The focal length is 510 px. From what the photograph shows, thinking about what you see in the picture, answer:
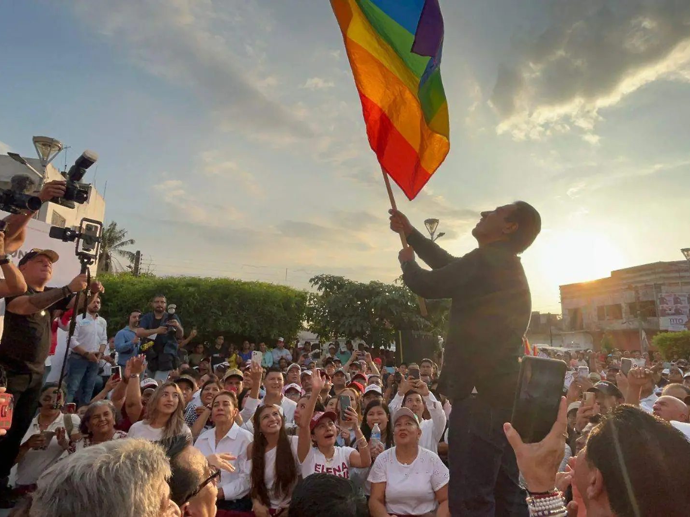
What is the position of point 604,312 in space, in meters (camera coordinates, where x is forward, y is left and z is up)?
(44.06, -23.24, -4.88)

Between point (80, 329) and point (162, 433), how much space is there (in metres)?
4.19

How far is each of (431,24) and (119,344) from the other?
811cm

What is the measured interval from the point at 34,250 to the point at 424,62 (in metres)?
3.84

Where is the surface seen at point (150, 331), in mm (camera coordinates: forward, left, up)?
(8874, 3261, -1239)

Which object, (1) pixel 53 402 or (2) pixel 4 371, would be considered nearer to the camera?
(2) pixel 4 371

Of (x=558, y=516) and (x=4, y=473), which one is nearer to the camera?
(x=558, y=516)

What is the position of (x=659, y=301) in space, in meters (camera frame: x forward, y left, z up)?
(38.53, -24.84, -3.42)

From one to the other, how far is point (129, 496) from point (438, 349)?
749 inches

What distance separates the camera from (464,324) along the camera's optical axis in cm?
268

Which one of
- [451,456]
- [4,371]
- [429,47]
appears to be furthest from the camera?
[4,371]

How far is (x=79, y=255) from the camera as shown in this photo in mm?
4371

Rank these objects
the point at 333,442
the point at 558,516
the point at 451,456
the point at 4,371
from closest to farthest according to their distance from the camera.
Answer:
the point at 558,516 → the point at 451,456 → the point at 4,371 → the point at 333,442

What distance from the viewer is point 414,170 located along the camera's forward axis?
11.8 ft

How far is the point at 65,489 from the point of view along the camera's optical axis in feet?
5.44

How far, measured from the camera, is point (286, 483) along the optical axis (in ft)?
15.9

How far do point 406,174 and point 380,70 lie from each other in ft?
2.44

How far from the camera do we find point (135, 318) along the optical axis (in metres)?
10.3

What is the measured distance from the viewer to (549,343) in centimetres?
5081

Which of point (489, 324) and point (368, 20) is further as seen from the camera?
point (368, 20)

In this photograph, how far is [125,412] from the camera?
6145 millimetres

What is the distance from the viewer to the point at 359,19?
3504mm

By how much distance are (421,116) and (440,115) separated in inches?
5.5
